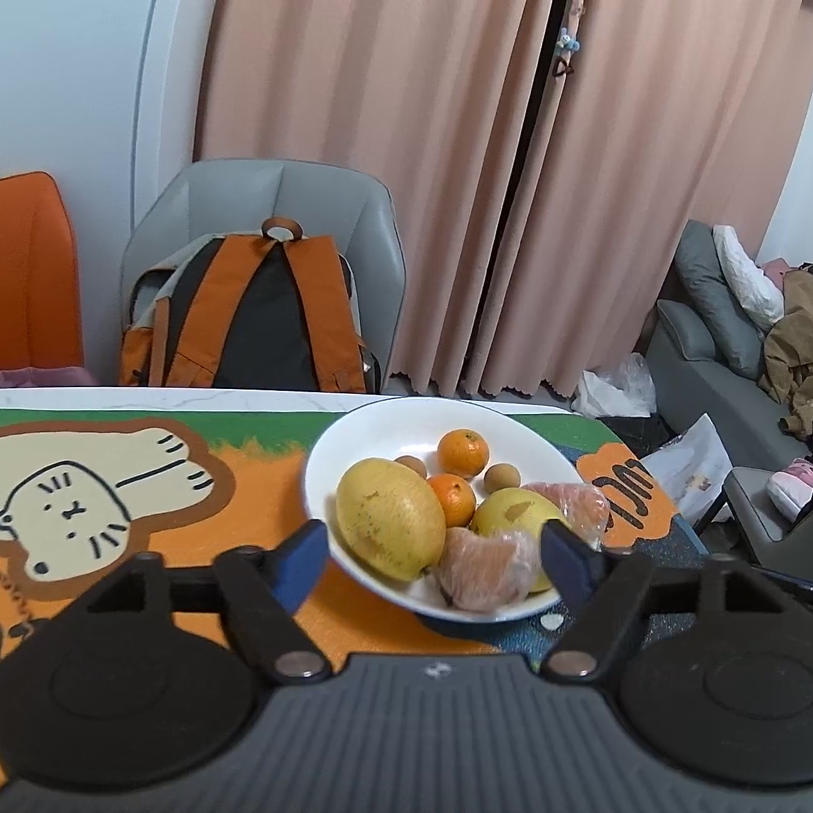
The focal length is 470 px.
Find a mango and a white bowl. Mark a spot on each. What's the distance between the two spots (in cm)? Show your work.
Mango: pixel (388, 516), depth ~ 24.8 cm
White bowl: pixel (379, 432), depth ~ 35.4 cm
Difference across the image ~ 4.6 cm
Depth difference = 35.4 - 24.8 = 10.6 cm
Straight-line distance = sqrt(difference across the image**2 + depth difference**2) = sqrt(4.6**2 + 10.6**2) = 11.6 cm
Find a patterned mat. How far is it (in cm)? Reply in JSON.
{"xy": [241, 501], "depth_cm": 30.5}
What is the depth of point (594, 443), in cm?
45.5
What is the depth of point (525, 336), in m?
1.725
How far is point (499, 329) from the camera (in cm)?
167.7
